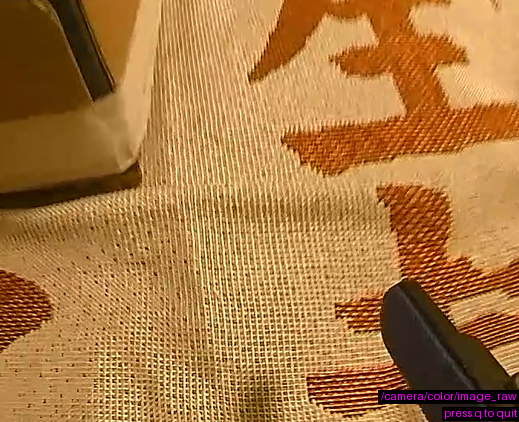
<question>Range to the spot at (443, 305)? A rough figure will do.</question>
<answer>17cm</answer>
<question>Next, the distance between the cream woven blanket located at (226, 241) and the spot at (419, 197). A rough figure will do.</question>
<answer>8cm</answer>
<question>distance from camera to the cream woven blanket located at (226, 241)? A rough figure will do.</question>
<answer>18cm</answer>
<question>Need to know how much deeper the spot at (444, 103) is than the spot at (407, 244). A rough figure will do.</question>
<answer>4cm</answer>
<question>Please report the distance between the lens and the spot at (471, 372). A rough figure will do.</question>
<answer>8cm</answer>
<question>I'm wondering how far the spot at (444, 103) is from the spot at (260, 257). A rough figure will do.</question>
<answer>12cm</answer>
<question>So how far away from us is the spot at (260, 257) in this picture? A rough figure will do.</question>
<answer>17cm</answer>
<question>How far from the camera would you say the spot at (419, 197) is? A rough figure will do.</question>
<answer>18cm</answer>
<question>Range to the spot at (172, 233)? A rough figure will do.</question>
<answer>18cm</answer>
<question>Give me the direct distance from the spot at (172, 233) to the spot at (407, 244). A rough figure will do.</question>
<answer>9cm</answer>
